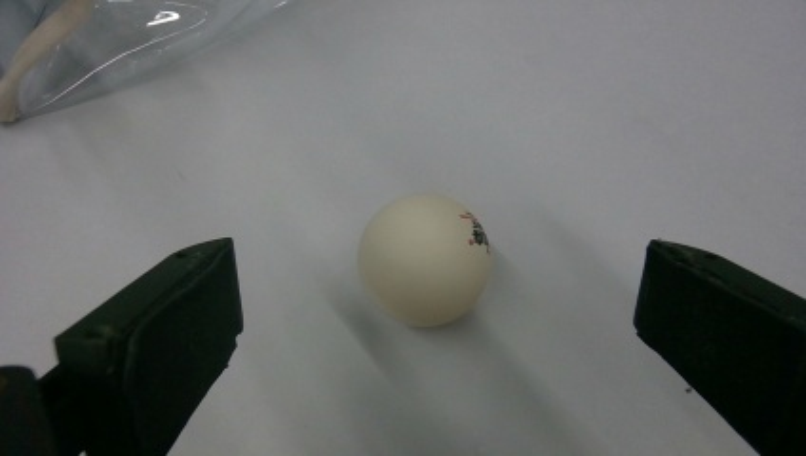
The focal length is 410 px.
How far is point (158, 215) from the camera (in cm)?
15.2
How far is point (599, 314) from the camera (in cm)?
13.7
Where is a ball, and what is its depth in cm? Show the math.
Pixel: (424, 259)
Edges: (379, 211), (474, 307)
Size in pixels = sqrt((474 - 379)**2 + (307 - 211)**2) = 135 px
True size ~ 3.9 cm
Distance from the camera = focal length * true size / size in pixels = 410 * 3.9 / 135 = 11.8 cm
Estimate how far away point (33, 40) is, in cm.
15.5
